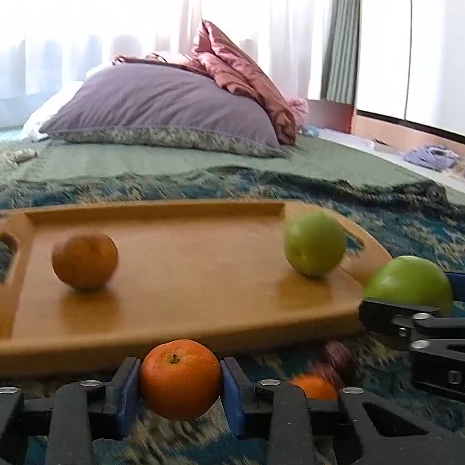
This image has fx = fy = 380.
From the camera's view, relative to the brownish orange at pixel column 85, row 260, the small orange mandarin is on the right.
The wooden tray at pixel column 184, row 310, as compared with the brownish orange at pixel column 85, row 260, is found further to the right in the image.
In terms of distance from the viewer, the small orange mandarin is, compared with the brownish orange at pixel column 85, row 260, closer.
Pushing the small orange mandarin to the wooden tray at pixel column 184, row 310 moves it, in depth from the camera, farther
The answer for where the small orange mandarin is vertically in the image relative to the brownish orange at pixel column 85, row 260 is down.
